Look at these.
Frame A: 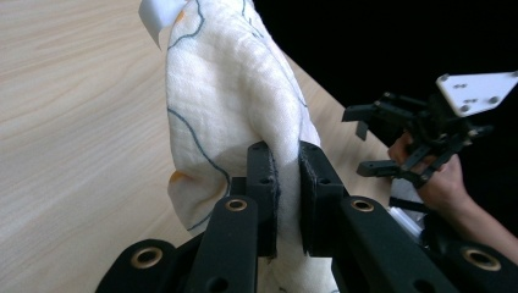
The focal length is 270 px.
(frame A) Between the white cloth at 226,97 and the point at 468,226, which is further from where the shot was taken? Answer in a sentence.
Seen from the camera, of the point at 468,226 and the white cloth at 226,97 the further one is the point at 468,226.

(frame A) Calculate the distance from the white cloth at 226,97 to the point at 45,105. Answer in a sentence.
The 3D distance between the white cloth at 226,97 and the point at 45,105 comes to 202 mm.

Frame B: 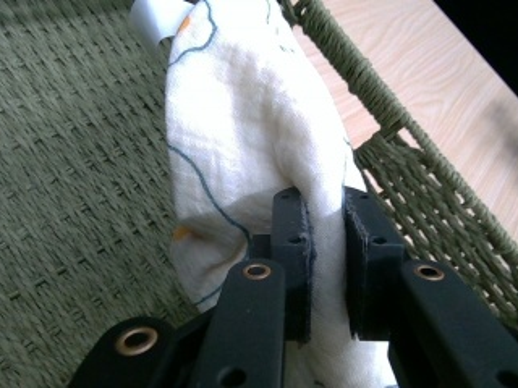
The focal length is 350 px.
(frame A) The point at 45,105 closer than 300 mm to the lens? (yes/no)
yes

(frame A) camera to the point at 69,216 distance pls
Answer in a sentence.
The point at 69,216 has a depth from the camera of 194 mm.

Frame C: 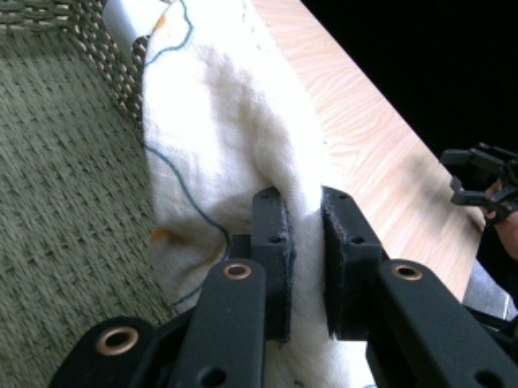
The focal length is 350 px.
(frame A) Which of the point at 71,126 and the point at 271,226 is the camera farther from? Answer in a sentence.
In terms of distance to the camera, between the point at 71,126 and the point at 271,226 the larger belongs to the point at 71,126.

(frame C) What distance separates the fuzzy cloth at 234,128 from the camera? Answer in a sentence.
From where the picture was taken, the fuzzy cloth at 234,128 is about 114 mm away.

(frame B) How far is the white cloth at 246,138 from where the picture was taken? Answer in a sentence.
Along the camera's viewing axis, the white cloth at 246,138 is 116 mm out.

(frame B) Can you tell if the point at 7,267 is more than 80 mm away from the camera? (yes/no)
yes

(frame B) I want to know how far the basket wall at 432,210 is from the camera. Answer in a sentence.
The estimated depth of the basket wall at 432,210 from the camera is 194 mm.

